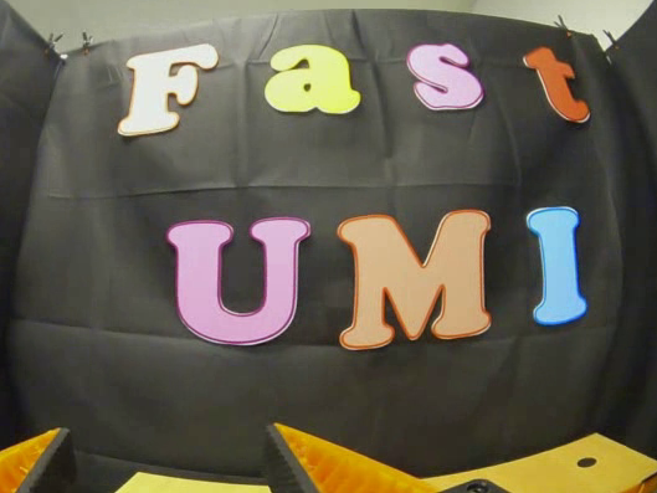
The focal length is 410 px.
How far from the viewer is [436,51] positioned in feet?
2.96

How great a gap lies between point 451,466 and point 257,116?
99.7 centimetres

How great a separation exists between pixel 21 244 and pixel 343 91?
928 mm

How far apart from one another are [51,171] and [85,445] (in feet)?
2.69

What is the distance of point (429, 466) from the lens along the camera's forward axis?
0.71m

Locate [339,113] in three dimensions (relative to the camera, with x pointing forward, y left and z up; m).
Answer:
(0.865, -0.045, 0.337)

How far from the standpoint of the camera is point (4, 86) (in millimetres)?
657

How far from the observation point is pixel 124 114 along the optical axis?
90.3 cm

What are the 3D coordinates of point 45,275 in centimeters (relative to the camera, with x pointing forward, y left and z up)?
(75.3, 66.0, -8.3)

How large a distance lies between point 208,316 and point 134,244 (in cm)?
25.7

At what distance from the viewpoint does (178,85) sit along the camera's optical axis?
3.029 ft

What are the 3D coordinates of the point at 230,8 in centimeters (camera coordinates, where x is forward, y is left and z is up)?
(132.0, 29.3, 111.0)

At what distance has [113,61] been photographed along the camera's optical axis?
96.5 centimetres

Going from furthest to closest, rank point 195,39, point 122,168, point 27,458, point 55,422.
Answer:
point 195,39
point 122,168
point 55,422
point 27,458

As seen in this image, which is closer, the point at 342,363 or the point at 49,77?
the point at 342,363

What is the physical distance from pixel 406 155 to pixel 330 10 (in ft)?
1.88

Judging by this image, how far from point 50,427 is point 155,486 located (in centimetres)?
34.2

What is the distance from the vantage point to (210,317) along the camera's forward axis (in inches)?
29.64

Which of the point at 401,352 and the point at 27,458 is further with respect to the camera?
the point at 401,352

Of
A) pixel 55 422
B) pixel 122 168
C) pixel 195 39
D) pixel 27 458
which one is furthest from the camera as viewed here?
pixel 195 39

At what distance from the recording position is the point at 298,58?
913 millimetres

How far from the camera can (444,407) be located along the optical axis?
2.408 feet

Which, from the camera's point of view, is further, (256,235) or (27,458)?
(256,235)
